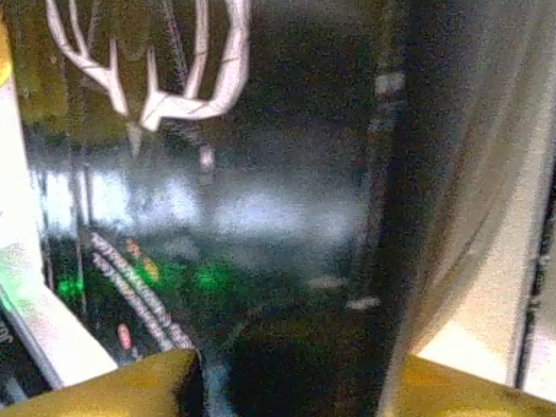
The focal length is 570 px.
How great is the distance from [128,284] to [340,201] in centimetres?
7.3

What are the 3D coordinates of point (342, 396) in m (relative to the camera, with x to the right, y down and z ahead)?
(0.008, 0.023, 0.071)

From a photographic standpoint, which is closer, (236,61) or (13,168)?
(236,61)

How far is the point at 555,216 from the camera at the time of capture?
3.43 inches

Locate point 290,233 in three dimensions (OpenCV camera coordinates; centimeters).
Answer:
(0.2, 0.3, 7.2)

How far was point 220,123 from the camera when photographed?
7.9 cm

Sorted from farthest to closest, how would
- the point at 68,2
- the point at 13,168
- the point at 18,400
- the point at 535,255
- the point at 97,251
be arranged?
1. the point at 18,400
2. the point at 13,168
3. the point at 97,251
4. the point at 68,2
5. the point at 535,255

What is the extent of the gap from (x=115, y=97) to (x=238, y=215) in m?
0.042

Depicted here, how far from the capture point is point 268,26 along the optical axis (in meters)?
0.065

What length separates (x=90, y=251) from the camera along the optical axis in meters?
0.138

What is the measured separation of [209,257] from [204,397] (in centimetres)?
2.6

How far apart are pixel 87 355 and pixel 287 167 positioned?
0.180m

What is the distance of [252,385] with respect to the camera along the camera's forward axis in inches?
3.40

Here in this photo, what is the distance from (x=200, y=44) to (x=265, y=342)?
0.140ft

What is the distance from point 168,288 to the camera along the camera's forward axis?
10.6cm

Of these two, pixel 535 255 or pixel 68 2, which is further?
pixel 68 2

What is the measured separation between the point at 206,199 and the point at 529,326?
58mm

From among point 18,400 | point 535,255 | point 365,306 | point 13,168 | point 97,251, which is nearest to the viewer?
point 365,306

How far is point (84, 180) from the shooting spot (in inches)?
5.11

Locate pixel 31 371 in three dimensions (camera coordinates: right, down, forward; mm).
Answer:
(-109, 72, 257)

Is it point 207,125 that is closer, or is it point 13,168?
point 207,125

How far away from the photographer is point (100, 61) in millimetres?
107

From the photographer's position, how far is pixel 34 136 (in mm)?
154
